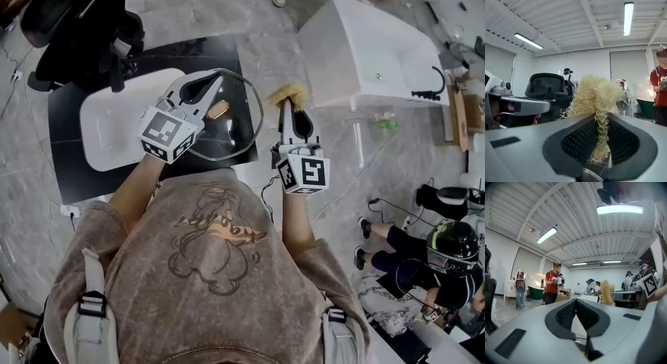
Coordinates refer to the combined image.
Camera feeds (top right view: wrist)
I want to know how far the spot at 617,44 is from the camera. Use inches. Approx. 111.3in.
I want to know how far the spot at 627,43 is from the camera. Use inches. Approx. 104.5in.
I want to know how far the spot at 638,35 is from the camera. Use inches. Approx. 87.9in.
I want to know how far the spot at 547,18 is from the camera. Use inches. Approx. 79.8in.
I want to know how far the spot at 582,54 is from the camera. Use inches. Approx. 142.7in.
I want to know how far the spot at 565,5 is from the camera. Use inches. Approx. 60.9in.
